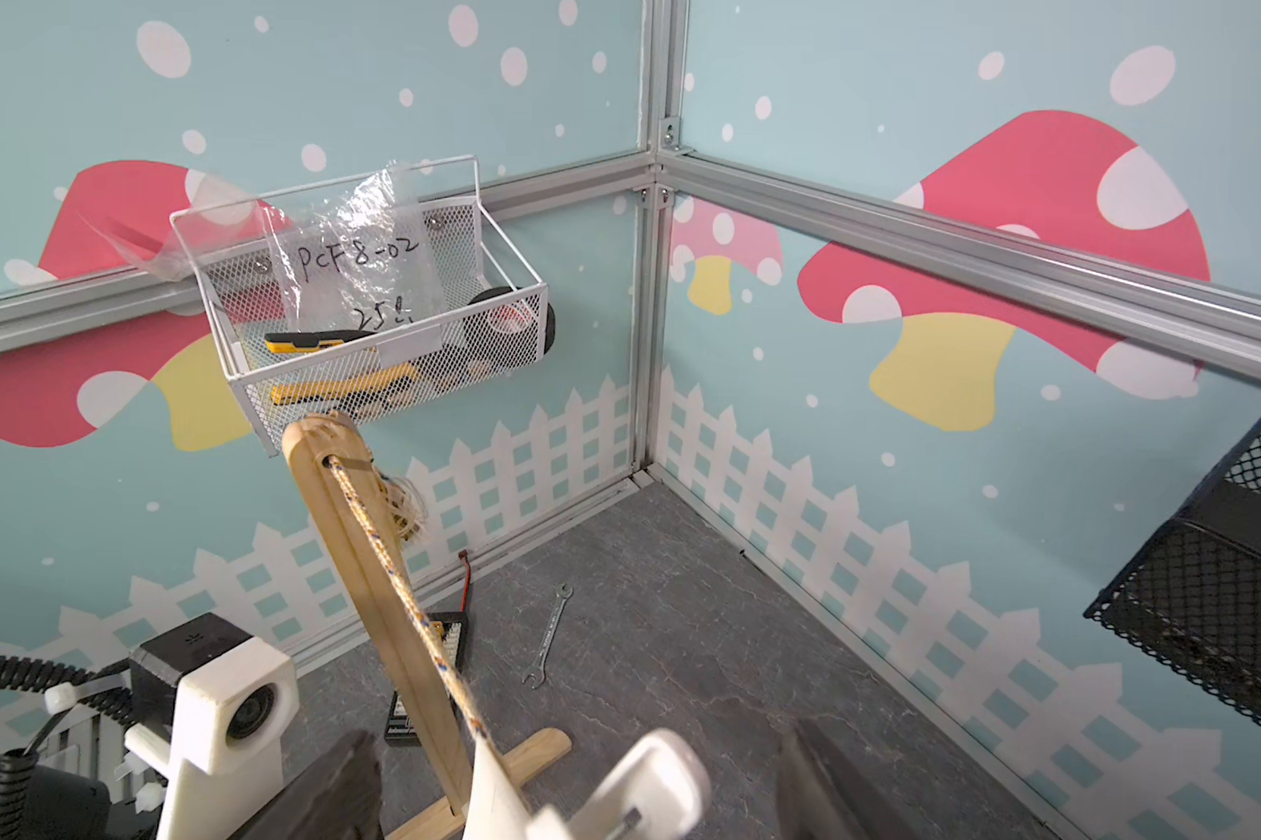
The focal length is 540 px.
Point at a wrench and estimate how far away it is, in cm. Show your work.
Position in the image: (532, 678)
Endpoints: (530, 687), (571, 588)
Span in the image = sqrt((571 - 530)**2 + (687 - 588)**2) = 107 px
True span ~ 12.6 cm
Distance from the camera = focal length * true span / span in the image = 540 * 12.6 / 107 = 63.6 cm
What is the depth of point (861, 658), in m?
0.616
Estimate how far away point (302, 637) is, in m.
0.704
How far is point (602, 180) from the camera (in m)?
0.601
